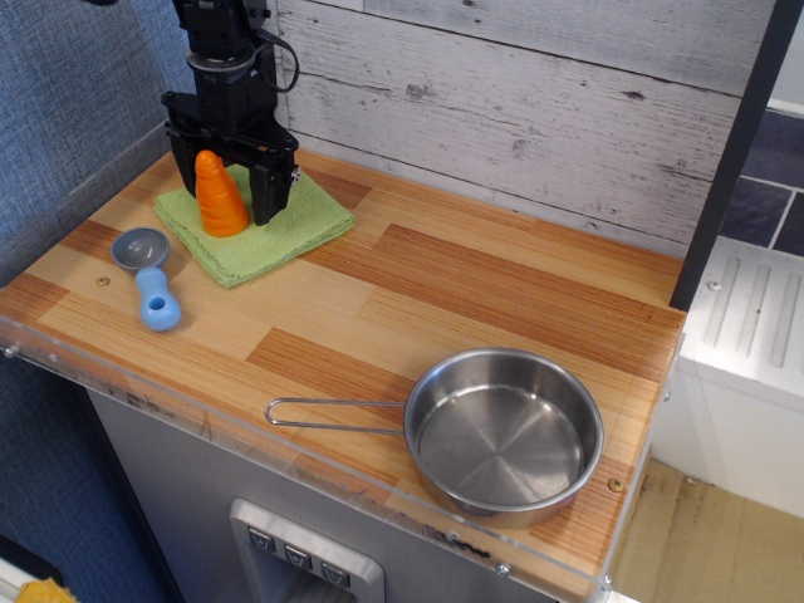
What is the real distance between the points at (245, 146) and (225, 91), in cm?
5.0
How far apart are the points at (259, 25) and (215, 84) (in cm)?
4.3
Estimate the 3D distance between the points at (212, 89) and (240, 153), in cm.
4.7
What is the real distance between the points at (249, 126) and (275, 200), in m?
0.06
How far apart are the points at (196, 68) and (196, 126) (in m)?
0.07
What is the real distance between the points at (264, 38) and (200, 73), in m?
0.05
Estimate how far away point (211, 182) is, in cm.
53.5
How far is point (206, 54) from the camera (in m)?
0.44
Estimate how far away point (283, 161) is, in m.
0.48
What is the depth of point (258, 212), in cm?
50.1
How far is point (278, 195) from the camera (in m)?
0.51
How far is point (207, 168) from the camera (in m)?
0.53
